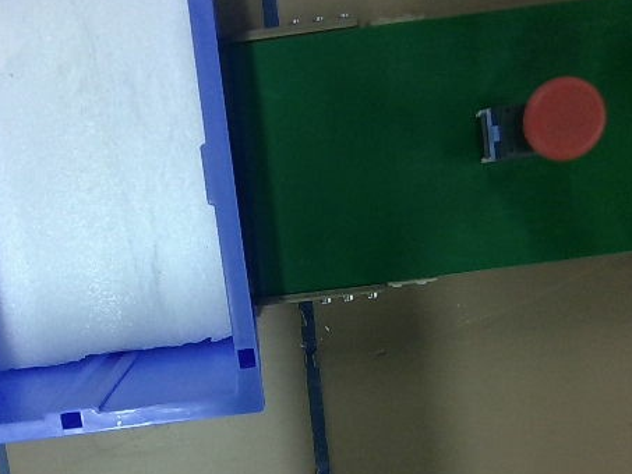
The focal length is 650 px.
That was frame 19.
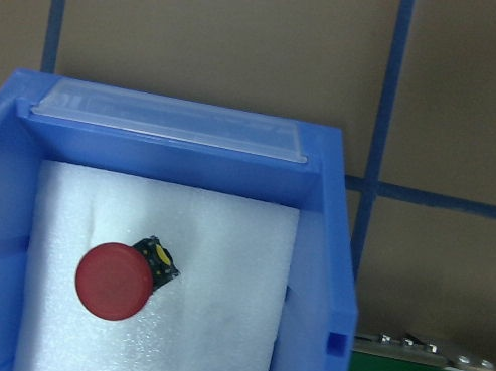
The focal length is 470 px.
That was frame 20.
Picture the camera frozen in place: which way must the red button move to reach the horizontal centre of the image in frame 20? right
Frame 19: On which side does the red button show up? right
